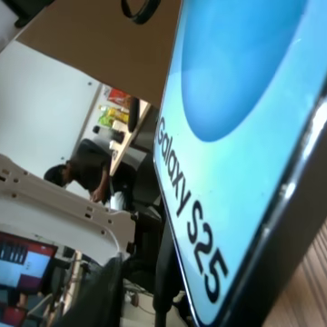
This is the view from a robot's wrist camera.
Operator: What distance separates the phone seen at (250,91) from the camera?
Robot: About 4.1 centimetres.
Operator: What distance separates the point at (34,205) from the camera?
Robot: About 32.7 centimetres.
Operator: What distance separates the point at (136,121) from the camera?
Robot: About 217.2 centimetres.
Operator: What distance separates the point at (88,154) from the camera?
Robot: About 272.1 centimetres.
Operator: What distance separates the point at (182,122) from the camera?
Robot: About 7.1 centimetres.
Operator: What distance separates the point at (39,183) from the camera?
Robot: About 34.9 centimetres.
